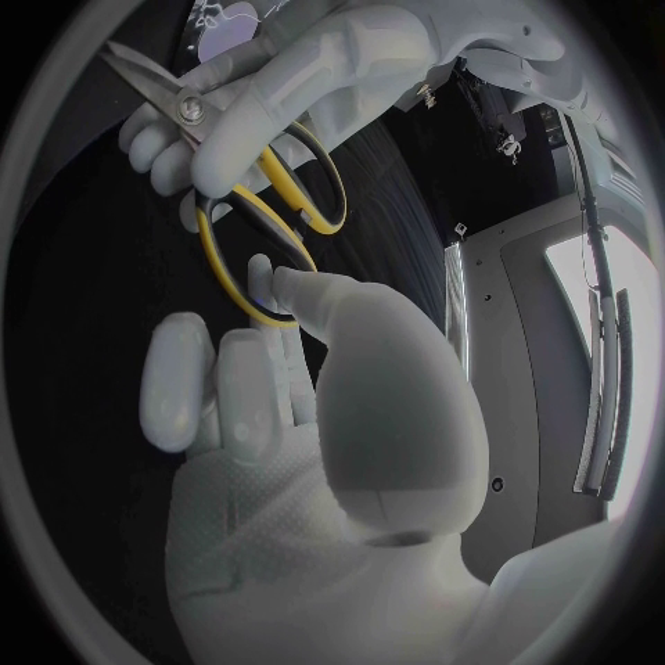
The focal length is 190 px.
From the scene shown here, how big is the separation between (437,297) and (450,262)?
0.891m

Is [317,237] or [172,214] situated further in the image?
[317,237]

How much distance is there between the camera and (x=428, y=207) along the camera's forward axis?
2.074 metres

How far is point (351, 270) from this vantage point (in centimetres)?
76.0

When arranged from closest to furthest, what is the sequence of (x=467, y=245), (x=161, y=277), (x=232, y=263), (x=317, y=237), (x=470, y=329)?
(x=161, y=277) < (x=232, y=263) < (x=317, y=237) < (x=470, y=329) < (x=467, y=245)

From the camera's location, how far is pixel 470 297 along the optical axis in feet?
5.456

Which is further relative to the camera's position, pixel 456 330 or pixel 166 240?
pixel 456 330

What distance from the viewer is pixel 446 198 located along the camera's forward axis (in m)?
1.898

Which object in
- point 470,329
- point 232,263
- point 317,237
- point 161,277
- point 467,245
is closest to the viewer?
point 161,277

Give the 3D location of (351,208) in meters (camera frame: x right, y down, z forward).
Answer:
(0.115, -0.477, 0.826)

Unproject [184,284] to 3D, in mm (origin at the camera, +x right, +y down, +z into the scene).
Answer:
(-319, -84, 343)

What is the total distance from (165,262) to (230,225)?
185 mm

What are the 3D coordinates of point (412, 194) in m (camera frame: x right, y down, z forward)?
(0.894, -1.157, 1.653)

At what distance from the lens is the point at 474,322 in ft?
4.920

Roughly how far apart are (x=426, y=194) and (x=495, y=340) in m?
1.672

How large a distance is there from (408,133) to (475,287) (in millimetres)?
1617

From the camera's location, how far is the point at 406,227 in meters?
1.312

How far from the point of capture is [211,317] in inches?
15.01

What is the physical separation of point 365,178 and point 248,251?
0.898 meters

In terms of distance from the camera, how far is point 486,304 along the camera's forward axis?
1.472 metres

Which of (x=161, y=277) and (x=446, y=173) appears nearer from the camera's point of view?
(x=161, y=277)

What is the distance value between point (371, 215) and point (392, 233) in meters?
0.237

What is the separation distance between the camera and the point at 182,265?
0.339m
